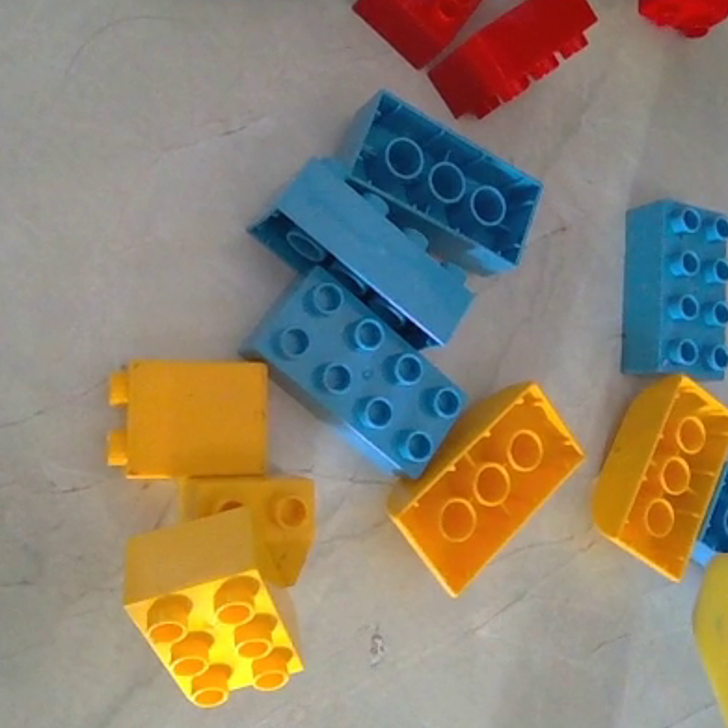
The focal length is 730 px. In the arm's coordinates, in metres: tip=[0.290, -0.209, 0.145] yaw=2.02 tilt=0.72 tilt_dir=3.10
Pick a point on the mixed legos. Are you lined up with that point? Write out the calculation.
Mixed legos: pixel (373, 371)
Going straight down, the gripper lands at: (182, 520)
Offset right in the picture ~ 0.058 m
Offset up in the picture ~ 0.039 m
Picture right, in the arm's axes = (cos(yaw), sin(yaw)) = (cos(2.02), sin(2.02)) = (-0.434, 0.901)
Picture up, in the arm's axes = (-sin(yaw), cos(yaw)) = (-0.901, -0.434)
Move = offset right * picture right + offset up * picture up = 0.058 * (-0.434, 0.901) + 0.039 * (-0.901, -0.434) = (-0.060, 0.035) m
Goal = tip + move = (0.290, -0.209) + (-0.060, 0.035) = (0.230, -0.174) m
Length of the move = sqrt((-0.060)**2 + 0.035**2) = 0.069 m
Lined up (within 0.02 m)? 0.069 >= 0.02, so no
